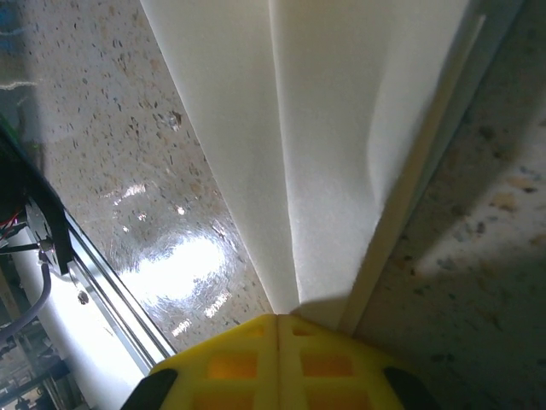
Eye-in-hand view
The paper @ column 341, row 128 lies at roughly 6.1 cm from the camera.
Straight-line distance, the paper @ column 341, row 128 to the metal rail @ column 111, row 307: 23.0 cm.
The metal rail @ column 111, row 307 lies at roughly 23.3 cm from the camera.
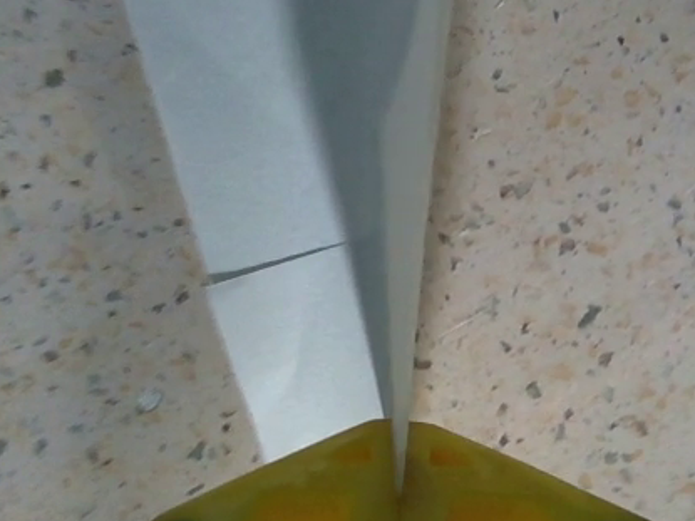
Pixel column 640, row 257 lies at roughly 12.4 cm from the camera.
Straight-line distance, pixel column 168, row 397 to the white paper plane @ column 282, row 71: 6.6 cm.
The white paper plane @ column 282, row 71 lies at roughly 12.3 cm from the camera.
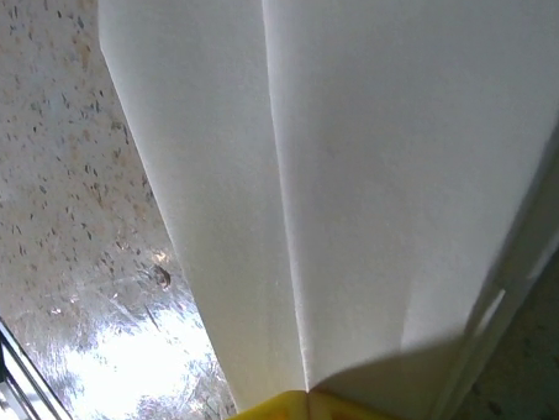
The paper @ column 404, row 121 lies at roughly 6.3 cm from the camera.
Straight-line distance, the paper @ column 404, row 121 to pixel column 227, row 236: 4.6 cm.
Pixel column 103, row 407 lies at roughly 17.7 cm from the camera.
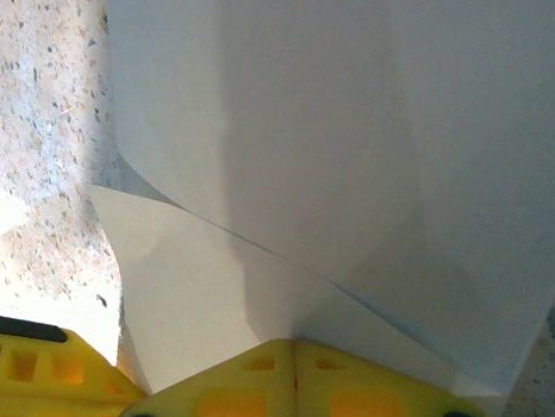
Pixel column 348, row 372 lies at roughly 7.6 cm from the camera.
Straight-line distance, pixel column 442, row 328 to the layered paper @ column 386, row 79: 3.7 cm.
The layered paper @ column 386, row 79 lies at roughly 6.3 cm from the camera.
